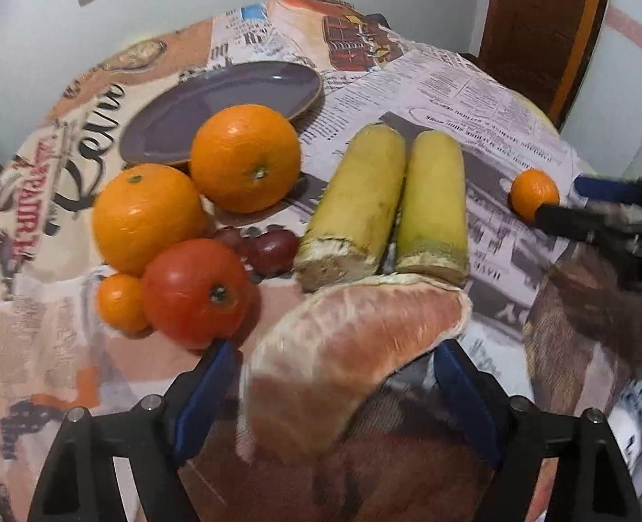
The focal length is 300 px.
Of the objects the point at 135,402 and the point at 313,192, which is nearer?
the point at 135,402

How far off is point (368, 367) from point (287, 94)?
0.239 meters

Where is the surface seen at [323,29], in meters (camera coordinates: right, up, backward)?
(-0.002, 0.356, -0.352)

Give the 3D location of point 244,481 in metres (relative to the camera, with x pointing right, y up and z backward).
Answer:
(-0.029, -0.081, -0.084)

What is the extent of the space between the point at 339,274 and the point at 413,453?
0.253 ft

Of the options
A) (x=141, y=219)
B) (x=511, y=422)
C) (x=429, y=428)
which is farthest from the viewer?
(x=141, y=219)

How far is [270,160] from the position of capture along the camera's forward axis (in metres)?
0.144

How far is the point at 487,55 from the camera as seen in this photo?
145.1 centimetres

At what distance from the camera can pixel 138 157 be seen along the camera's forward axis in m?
0.191

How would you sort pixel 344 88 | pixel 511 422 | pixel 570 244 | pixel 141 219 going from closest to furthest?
1. pixel 511 422
2. pixel 141 219
3. pixel 570 244
4. pixel 344 88

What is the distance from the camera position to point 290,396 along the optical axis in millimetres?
93

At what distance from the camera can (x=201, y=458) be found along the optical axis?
90 millimetres

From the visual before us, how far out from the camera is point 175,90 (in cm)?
25.9

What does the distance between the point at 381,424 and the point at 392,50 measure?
15.94 inches

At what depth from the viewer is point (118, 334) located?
0.127 metres

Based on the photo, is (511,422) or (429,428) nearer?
(511,422)

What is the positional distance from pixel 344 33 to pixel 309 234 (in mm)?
415

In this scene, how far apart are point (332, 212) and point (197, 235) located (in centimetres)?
7.3

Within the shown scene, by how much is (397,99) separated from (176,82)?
0.293 metres

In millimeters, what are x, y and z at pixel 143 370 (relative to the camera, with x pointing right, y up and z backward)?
(-85, -51, -115)

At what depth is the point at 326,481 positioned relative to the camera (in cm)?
8.2

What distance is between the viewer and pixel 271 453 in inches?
3.55
